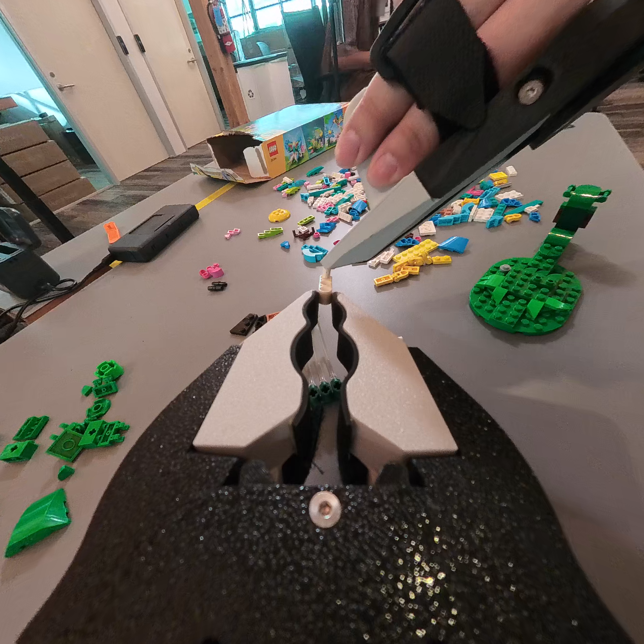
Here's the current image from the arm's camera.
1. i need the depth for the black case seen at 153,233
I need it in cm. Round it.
approx. 36 cm
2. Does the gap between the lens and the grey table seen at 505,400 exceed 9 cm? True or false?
true
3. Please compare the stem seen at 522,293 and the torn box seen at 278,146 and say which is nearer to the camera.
the stem
